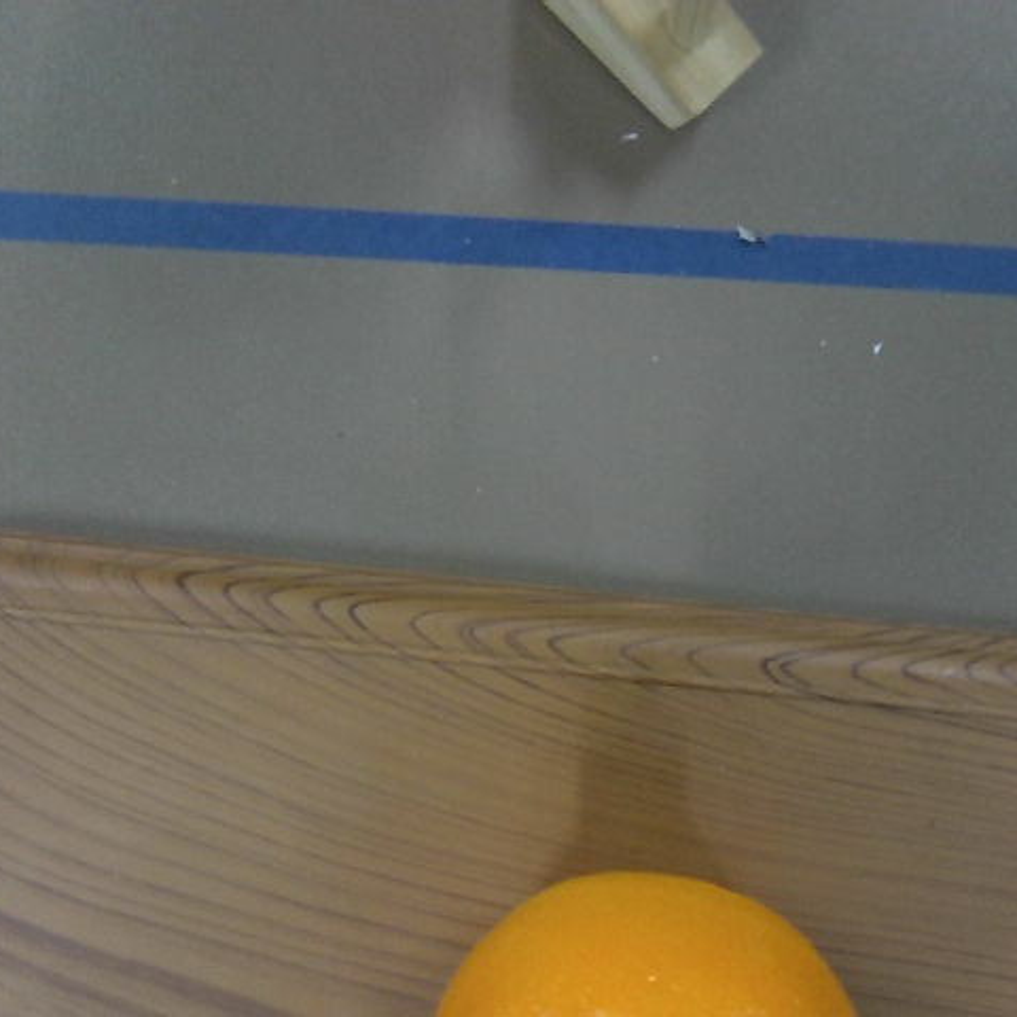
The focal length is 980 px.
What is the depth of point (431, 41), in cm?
20.4
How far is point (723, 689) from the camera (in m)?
0.193
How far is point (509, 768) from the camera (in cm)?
19.2
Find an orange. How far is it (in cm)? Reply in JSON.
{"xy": [611, 943], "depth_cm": 15.4}
